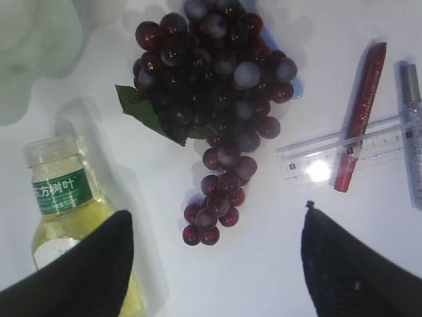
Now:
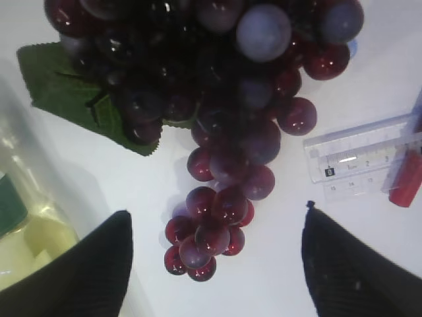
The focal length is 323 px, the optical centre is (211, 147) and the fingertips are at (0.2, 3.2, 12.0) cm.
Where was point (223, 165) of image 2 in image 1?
[226, 153]
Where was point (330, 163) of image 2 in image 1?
[292, 160]
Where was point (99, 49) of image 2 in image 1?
[165, 82]
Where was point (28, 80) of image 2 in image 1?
[121, 99]
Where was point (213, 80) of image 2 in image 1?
[220, 103]
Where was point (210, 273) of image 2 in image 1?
[215, 239]
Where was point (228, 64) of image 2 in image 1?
[228, 94]
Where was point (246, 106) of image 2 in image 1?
[238, 118]
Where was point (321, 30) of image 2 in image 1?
[276, 75]
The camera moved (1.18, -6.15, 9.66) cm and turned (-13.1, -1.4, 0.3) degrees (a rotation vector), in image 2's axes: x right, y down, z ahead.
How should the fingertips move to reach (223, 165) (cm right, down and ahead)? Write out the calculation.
Match in image 1: (226, 153)
Lens distortion: small
With the camera's turn undone = (226, 153) rotated by (13.1, 1.4, -0.3) degrees = (234, 78)
Parallax in y = 78 − 165 = -87 px
Pixels from centre = 78 − 147 = -69 px
Depth = (focal length × move down − pixels from centre × move ahead) / parallax = (323 × (-6.15) − (-69) × 9.66) / (-87) = (-1986.45 − (-666.54)) / (-87) = -1319.91 / (-87) = 15.2 cm
Right of the camera = (x − centre x) × depth / focal length = (223 − 211) × 15.2 / 323 = 0.6 cm
Down from the camera = (y − centre y) × depth / focal length = (165 − 147) × 15.2 / 323 = 0.8 cm
Offset = (right, down, depth) − fingertips = (0.6, 0.8, 15.2) − (0.2, 3.2, 12.0) = (0.4, -2.4, 3.2) cm
Would the fingertips close on that exact spot? no
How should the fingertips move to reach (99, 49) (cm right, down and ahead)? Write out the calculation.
Match in image 1: (165, 82)
Lens distortion: small
With the camera's turn undone = (165, 82) rotated by (13.1, 1.4, -0.3) degrees = (169, 1)
Parallax in x = 169 − 99 = 70 px
Pixels from centre = 169 − 211 = -42 px
Depth = (focal length × move right − pixels from centre × move ahead) / parallax = (323 × 1.18 − (-42) × 9.66) / 70 = (381.14 − (-405.72)) / 70 = 786.86 / 70 = 11.2 cm
Right of the camera = (x − centre x) × depth / focal length = (99 − 211) × 11.2 / 323 = -3.9 cm
Down from the camera = (y − centre y) × depth / focal length = (49 − 147) × 11.2 / 323 = -3.4 cm
Offset = (right, down, depth) − fingertips = (-3.9, -3.4, 11.2) − (0.2, 3.2, 12.0) = (-4.1, -6.6, -0.8) cm
Would the fingertips close on that exact spot? no
